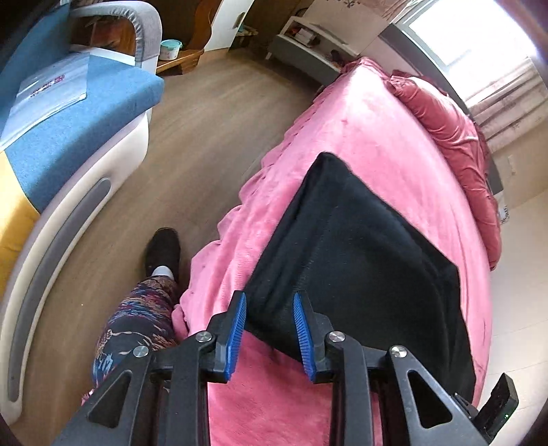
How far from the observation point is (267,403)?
117mm

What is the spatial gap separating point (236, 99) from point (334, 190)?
963 mm

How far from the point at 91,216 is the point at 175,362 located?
1.791ft

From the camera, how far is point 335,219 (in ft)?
0.644

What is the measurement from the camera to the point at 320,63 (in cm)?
100.4

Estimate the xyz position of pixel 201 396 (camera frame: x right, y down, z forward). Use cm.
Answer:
(-2.1, 4.8, 4.8)

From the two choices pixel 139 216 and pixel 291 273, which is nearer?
pixel 291 273

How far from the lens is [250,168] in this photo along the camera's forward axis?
30.86 inches

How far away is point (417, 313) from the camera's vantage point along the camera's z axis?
202 mm

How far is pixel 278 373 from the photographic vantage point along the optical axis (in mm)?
135

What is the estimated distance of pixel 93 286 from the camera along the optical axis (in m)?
0.428

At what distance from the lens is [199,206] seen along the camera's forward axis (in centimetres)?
64.9

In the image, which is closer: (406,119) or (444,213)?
(444,213)

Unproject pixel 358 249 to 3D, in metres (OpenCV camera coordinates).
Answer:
(0.088, 0.012, 0.197)

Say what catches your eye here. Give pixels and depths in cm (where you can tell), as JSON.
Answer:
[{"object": "black pants", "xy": [359, 261], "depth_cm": 19.4}, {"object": "red pillow", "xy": [456, 137]}, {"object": "wooden floor", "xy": [192, 143], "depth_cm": 70.3}, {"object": "pink bed", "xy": [359, 137], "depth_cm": 31.2}]

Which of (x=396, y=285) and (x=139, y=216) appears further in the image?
(x=139, y=216)

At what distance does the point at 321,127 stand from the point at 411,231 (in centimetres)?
22.2

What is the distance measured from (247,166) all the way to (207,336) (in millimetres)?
778
